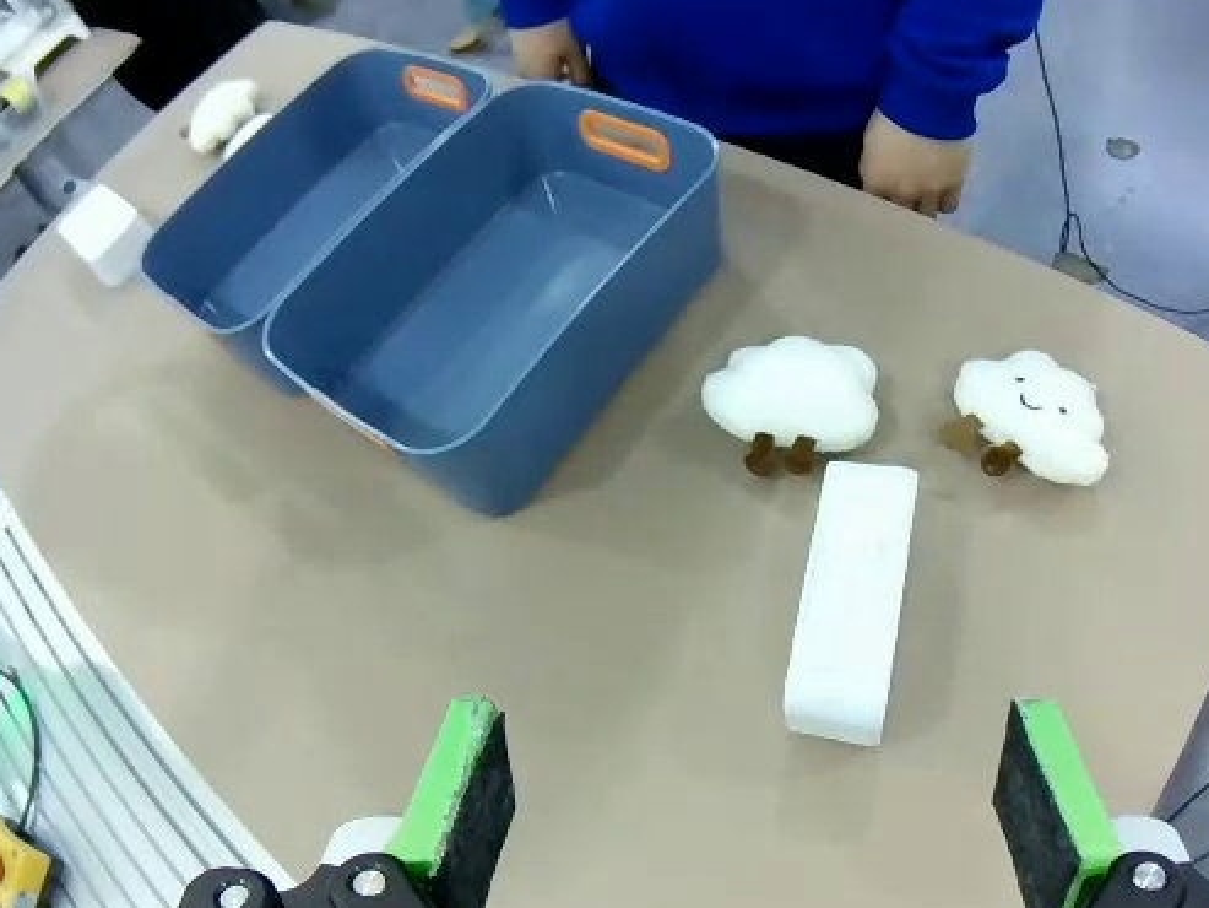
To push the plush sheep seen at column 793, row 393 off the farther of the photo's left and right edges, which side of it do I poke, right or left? right
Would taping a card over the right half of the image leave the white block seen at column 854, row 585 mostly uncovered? no
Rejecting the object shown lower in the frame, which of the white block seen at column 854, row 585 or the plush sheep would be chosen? the plush sheep
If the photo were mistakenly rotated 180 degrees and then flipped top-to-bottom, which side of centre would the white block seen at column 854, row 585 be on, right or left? left
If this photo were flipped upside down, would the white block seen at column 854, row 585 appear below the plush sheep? no
